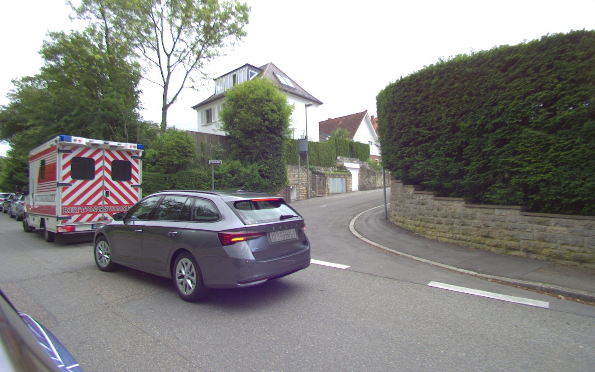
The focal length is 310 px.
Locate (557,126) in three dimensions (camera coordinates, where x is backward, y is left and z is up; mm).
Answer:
(-5543, -4752, 1026)

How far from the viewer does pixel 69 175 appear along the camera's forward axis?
324 inches

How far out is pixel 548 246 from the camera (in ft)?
18.5

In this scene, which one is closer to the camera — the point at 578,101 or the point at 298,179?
the point at 578,101

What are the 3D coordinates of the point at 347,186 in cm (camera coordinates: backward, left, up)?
(-2623, -463, -13)

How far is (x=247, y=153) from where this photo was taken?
65.8ft

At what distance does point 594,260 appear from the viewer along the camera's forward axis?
16.8 feet

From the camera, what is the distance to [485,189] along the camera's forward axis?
7299mm

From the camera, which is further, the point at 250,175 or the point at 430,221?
the point at 250,175

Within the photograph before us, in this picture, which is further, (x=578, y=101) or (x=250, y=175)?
(x=250, y=175)

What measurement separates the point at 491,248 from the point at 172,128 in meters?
18.0

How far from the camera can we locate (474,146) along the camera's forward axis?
7438 millimetres

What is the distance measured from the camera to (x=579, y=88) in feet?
16.8

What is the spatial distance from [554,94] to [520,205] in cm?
221

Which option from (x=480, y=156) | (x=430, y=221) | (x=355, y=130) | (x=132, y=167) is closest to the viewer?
(x=480, y=156)

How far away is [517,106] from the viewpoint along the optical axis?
5.88 meters

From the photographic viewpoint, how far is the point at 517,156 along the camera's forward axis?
19.9 ft

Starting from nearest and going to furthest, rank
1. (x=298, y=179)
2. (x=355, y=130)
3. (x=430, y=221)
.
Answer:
(x=430, y=221), (x=298, y=179), (x=355, y=130)

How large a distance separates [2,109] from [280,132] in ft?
60.7

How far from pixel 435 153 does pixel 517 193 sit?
2552 mm

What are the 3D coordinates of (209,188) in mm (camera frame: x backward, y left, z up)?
(-17297, 4688, -166)

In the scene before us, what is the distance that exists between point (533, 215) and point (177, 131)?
55.3ft

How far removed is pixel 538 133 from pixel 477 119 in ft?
4.06
